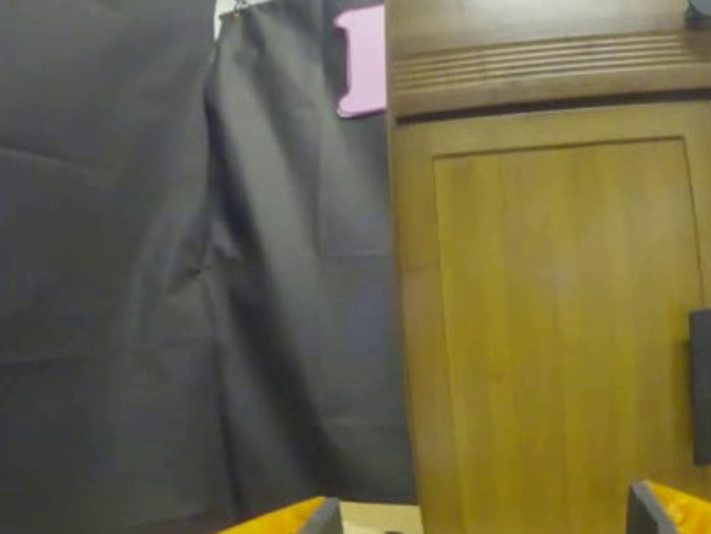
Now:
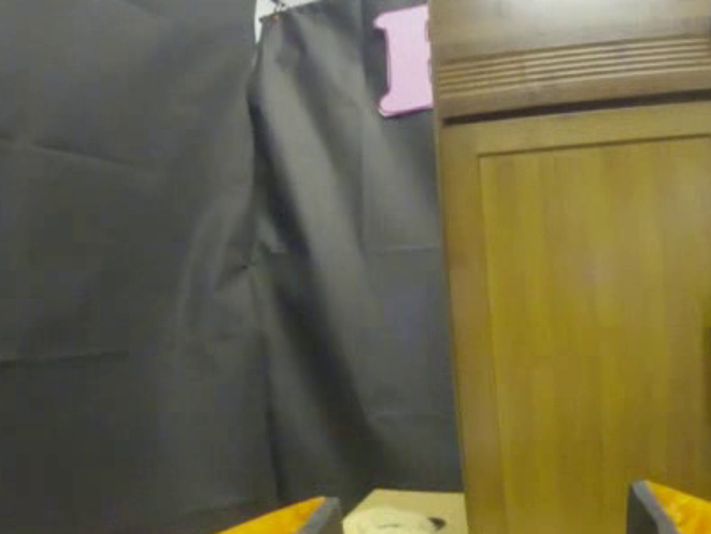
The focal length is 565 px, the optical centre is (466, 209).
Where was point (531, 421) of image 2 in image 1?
[490, 438]
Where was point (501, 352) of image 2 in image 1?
[457, 365]
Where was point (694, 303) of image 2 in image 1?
[662, 311]
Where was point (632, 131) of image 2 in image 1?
[598, 131]
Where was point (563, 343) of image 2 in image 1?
[523, 356]
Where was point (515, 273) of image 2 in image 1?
[472, 280]
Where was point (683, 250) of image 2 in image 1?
[651, 257]
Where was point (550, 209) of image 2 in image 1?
[510, 213]
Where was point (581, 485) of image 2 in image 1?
[544, 504]
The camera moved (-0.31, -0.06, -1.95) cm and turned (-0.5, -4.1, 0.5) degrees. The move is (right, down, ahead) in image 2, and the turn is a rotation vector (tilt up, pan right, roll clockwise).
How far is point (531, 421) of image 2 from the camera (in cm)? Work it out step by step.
In image 1: (490, 438)
Lens distortion: too large to triangulate
Depth by eye ≈ 29.4 cm
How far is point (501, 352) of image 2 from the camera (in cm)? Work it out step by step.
In image 1: (457, 365)
Lens distortion: too large to triangulate
Depth by eye ≈ 30.2 cm
